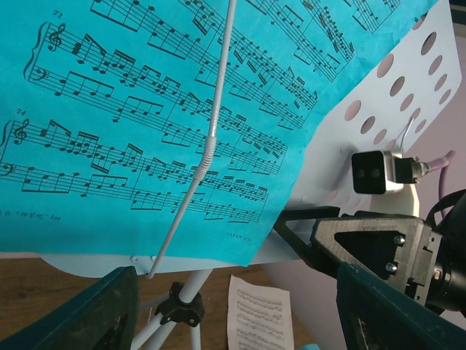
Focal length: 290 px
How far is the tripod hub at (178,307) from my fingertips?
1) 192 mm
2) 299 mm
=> 2
